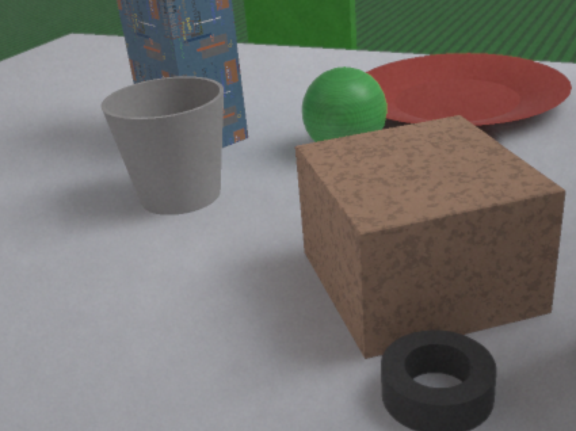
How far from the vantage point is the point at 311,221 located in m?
0.444

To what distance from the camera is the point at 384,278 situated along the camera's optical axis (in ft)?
1.187

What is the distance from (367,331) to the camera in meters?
0.375

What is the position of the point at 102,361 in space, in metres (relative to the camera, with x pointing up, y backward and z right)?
(-0.082, -0.402, -0.104)

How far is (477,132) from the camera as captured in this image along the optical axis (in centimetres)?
43.9

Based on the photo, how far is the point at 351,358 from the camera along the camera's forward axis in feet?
1.264

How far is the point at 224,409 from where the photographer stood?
35.9 centimetres

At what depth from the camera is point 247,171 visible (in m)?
0.606

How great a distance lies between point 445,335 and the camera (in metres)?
0.366

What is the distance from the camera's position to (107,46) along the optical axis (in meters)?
1.004
